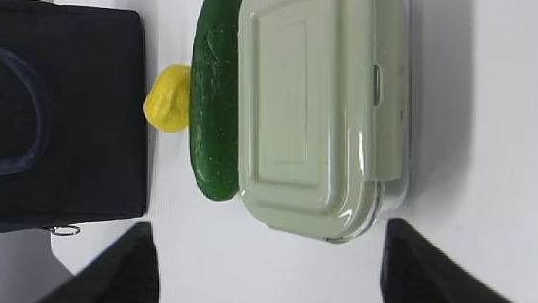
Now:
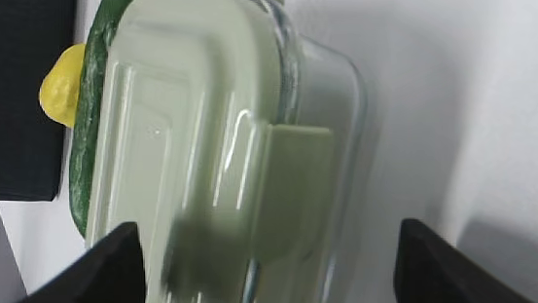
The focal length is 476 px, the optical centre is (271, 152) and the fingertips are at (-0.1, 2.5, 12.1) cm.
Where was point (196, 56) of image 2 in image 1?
out of view
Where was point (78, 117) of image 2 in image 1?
[193, 99]
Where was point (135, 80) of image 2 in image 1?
[268, 19]
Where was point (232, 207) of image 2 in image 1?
[361, 38]
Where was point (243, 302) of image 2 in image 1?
[375, 90]
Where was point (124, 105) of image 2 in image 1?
[260, 38]
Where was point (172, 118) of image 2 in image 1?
[305, 20]
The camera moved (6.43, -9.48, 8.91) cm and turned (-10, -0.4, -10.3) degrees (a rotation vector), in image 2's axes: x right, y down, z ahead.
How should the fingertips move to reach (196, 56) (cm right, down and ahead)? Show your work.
Match in image 1: out of view, so can't triangulate
Depth by eye ≈ 12.6 cm
Right of the camera = (x - centre x) × depth / focal length = (196 - 271) × 12.6 / 476 = -2.0 cm
Down from the camera = (y - centre y) × depth / focal length = (56 - 152) × 12.6 / 476 = -2.5 cm
Offset = (right, down, depth) - fingertips = (-2.0, -2.5, 12.6) - (-0.1, 2.5, 12.1) = (-1.9, -5.0, 0.5) cm
Between the fingers? no
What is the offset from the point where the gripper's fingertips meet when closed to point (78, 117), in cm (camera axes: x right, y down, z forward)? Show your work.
Match in image 1: (193, 99)
Lens distortion: small
With the camera's turn undone = (193, 99) rotated by (10, 0.4, 10.3) degrees = (212, -1)
Disparity in x = 212 - 78 = 134 px
Pixels from centre = 212 - 271 = -59 px
Depth = (focal length × move right - pixels from centre × move ahead) / disparity = (476 × 6.43 - (-59) × 8.91) / 134 = (3060.68 - (-525.69)) / 134 = 3586.37 / 134 = 26.8 cm
Right of the camera = (x - centre x) × depth / focal length = (78 - 271) × 26.8 / 476 = -10.9 cm
Down from the camera = (y - centre y) × depth / focal length = (117 - 152) × 26.8 / 476 = -2.0 cm
Offset = (right, down, depth) - fingertips = (-10.9, -2.0, 26.8) - (-0.1, 2.5, 12.1) = (-10.8, -4.5, 14.7) cm
Between the fingers? no
